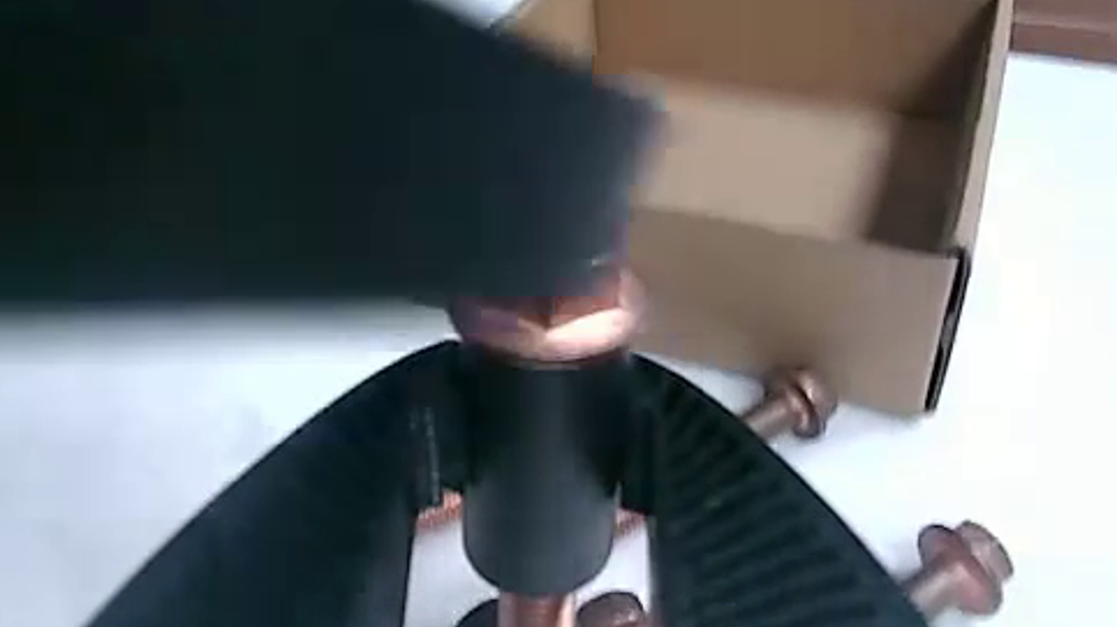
- Would a gripper entering from the right border of the photo reach the box located at (810, 204) sooner than one entering from the left border?
- yes
- Turning the photo upside down by spinning it 180 degrees, on which side would the copper bolt located at (963, 570) appear, left or right?
- left
- For the copper bolt located at (963, 570) to be deleted by the crop, which half of the frame should be trimmed off, left or right?
- right
